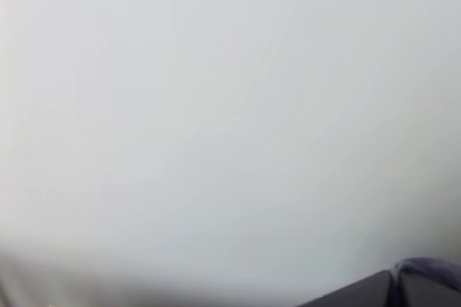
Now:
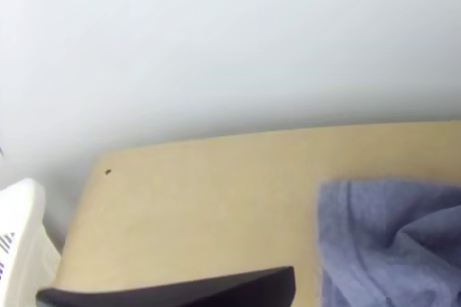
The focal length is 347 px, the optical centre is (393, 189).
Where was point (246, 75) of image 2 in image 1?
[220, 256]
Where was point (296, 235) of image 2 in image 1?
out of view
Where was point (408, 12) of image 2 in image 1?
[411, 222]
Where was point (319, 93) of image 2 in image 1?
[299, 291]
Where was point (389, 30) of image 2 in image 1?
[386, 239]
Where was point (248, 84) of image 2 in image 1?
[222, 266]
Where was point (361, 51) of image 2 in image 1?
[351, 257]
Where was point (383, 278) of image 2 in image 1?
out of view
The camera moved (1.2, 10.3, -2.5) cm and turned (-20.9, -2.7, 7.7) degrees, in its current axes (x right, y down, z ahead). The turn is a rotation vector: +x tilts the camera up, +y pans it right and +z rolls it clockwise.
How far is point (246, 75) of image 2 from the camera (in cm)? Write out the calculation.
Match in image 1: (220, 256)
Lens distortion: too large to triangulate
Estimated depth ≈ 36.0 cm
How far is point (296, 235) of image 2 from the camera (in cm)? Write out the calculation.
Match in image 1: out of view, so can't triangulate
Estimated depth ≈ 22.0 cm
